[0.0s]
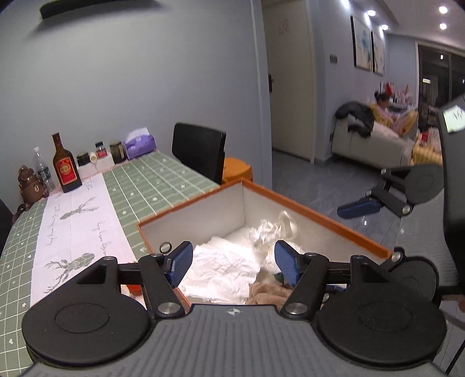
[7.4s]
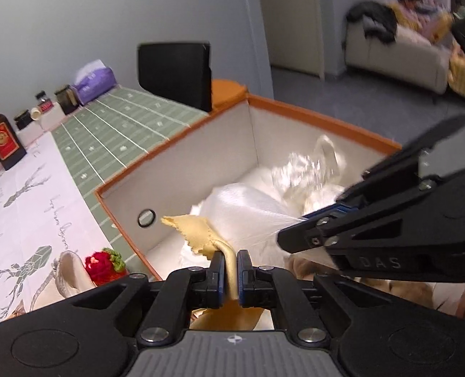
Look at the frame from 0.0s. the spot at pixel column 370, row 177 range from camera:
204.1 cm
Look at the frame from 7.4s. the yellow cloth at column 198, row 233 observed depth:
16.9 cm
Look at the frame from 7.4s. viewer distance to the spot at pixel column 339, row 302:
7.2 cm
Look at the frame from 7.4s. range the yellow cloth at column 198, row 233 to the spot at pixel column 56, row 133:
74.9 cm
